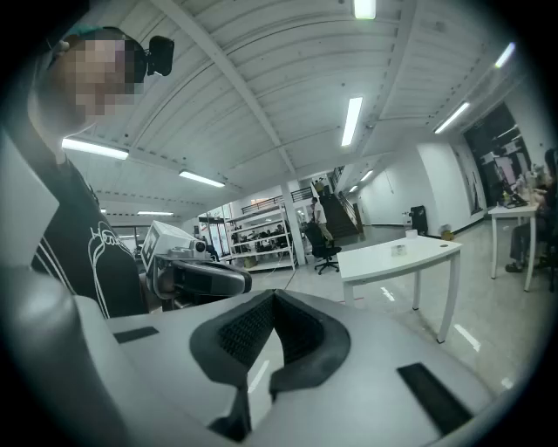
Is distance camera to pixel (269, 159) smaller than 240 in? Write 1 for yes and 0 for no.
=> 1
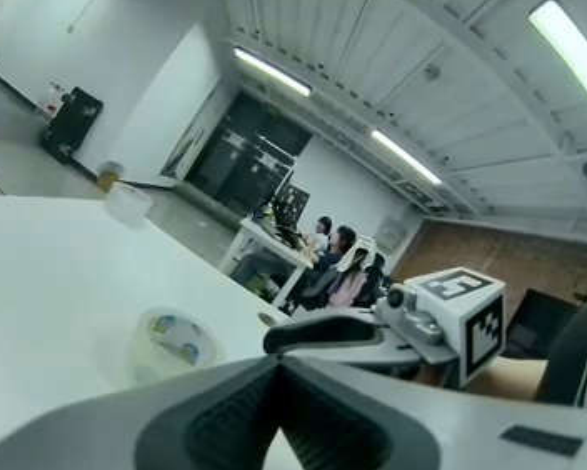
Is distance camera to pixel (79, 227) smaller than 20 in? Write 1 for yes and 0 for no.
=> 1
